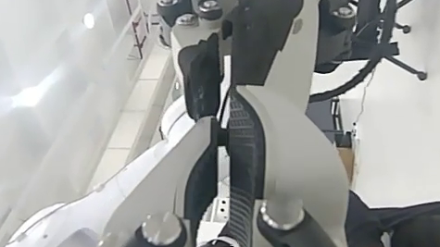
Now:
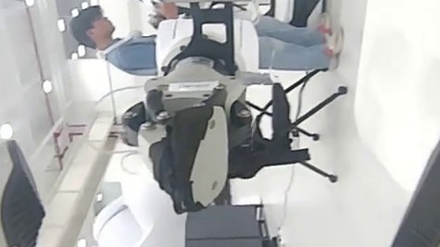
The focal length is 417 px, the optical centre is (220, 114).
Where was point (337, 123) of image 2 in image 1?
[436, 13]
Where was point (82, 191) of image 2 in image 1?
[161, 80]
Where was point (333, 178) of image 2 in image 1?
[423, 75]
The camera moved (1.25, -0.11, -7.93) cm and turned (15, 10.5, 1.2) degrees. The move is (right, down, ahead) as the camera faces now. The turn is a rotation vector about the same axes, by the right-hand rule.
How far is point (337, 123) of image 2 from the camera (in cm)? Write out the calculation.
Match in image 1: (436, 13)
Lens distortion: small
Corrected for the turn = (436, 13) rotated by (-15, -10.5, -1.2) degrees = (341, 124)
Disparity in x = 341 - 337 = 4 px, too small to triangulate
Depth by eye ≈ 278.6 cm
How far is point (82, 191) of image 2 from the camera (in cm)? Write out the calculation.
Match in image 1: (161, 80)
Lens distortion: small
Corrected for the turn = (161, 80) rotated by (-15, -10.5, -1.2) degrees = (79, 194)
Disparity in x = 79 - 82 = -3 px, too small to triangulate
Depth by eye ≈ 615.8 cm
